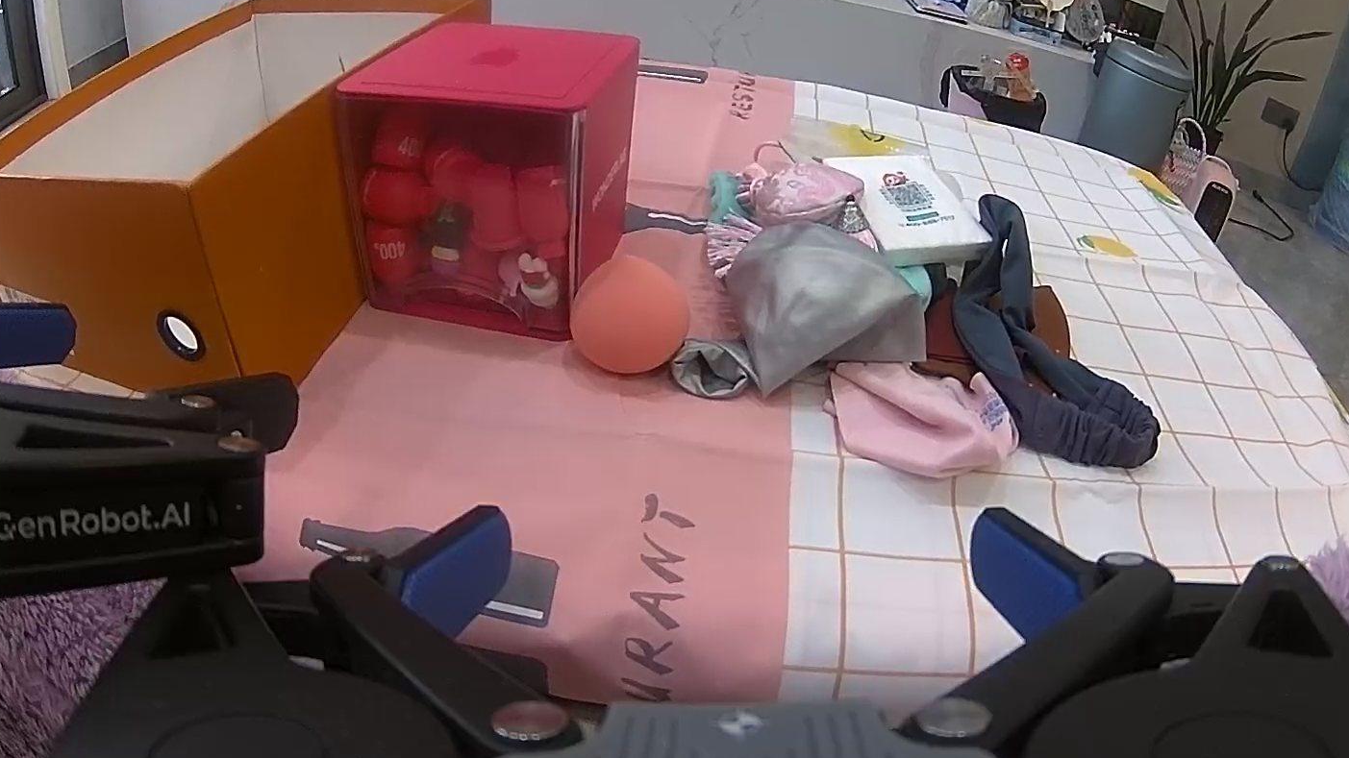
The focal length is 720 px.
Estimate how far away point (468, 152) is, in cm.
28.5
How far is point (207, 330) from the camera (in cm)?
22.4
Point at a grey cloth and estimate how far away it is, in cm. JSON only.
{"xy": [811, 294], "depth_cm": 30.2}
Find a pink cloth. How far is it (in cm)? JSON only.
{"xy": [938, 428], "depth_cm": 28.8}
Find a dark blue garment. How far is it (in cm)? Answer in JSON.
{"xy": [1093, 420], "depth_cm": 30.2}
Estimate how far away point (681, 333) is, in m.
0.31
